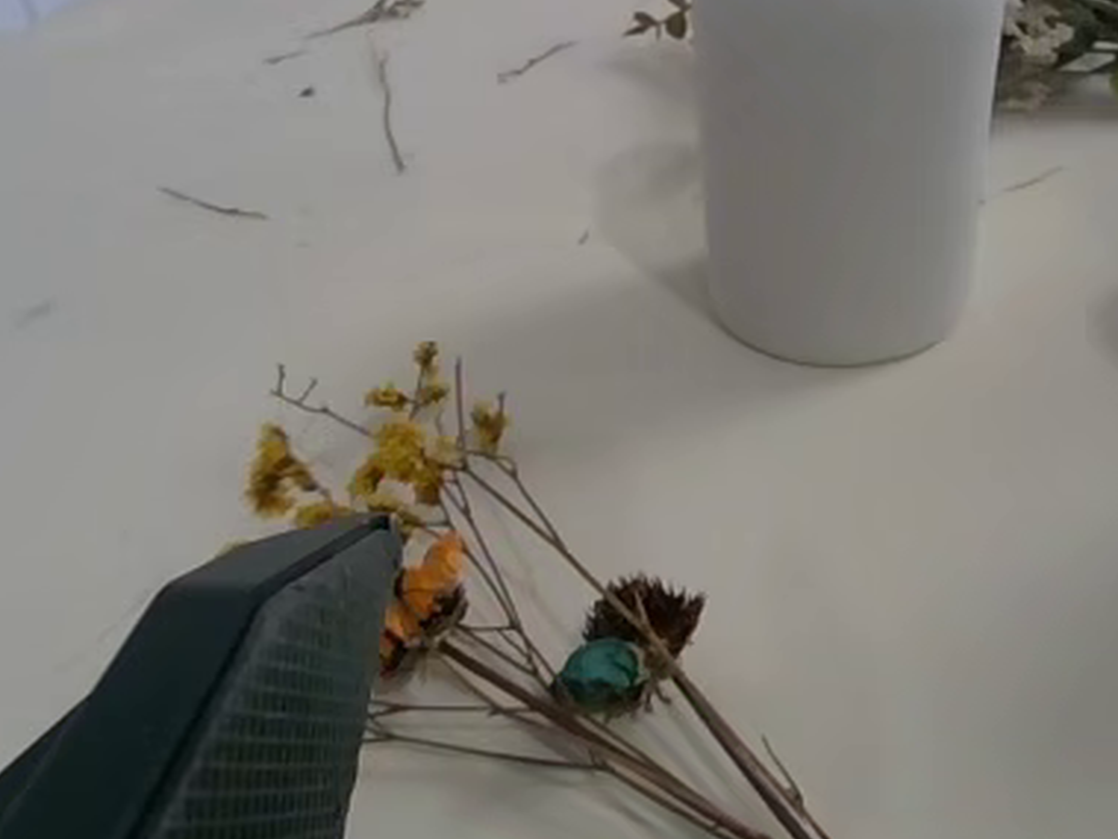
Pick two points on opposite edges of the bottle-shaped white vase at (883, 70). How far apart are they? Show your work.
Real span ≈ 7.2 cm
Endpoints: (698, 70), (992, 70)
Apparent span = 992 - 698 = 294 px
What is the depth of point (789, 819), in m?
0.22
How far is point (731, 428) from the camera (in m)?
0.32
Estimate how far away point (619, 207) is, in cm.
41.8
